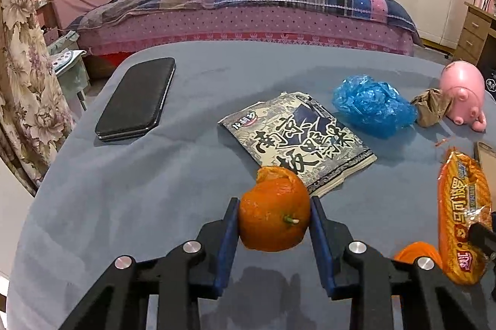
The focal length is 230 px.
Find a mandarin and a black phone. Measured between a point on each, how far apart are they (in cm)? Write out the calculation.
Mandarin: at (274, 220), depth ≈ 9.8 cm
Black phone: at (136, 100), depth ≈ 23.7 cm
Difference across the image ≈ 18.4 cm
Depth difference = 23.7 − 9.8 = 13.9 cm
Distance = √(difference across the image² + depth difference²) = √(18.4² + 13.9²) = 23.1 cm
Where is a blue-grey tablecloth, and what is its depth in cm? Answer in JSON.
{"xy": [123, 209], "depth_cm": 15.4}
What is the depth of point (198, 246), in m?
0.073
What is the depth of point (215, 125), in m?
0.223
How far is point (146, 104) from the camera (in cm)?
23.2
